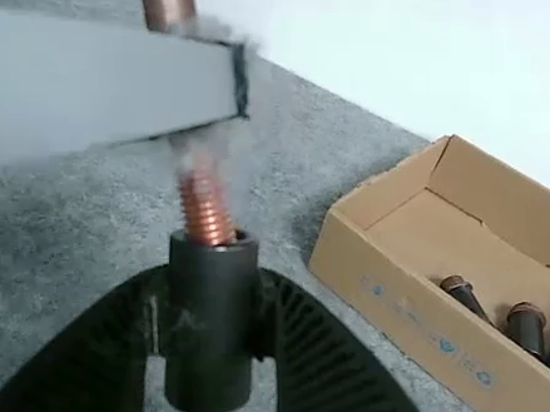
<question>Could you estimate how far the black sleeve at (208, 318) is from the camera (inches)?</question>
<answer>4.6 inches.</answer>
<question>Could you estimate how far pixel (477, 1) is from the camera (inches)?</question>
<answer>17.3 inches.</answer>
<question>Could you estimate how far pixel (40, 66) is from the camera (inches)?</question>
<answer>3.0 inches.</answer>
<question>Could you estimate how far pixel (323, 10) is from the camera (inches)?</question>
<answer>19.6 inches.</answer>
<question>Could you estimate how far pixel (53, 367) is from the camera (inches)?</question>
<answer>3.5 inches.</answer>
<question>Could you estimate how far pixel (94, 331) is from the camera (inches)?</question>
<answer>3.9 inches.</answer>
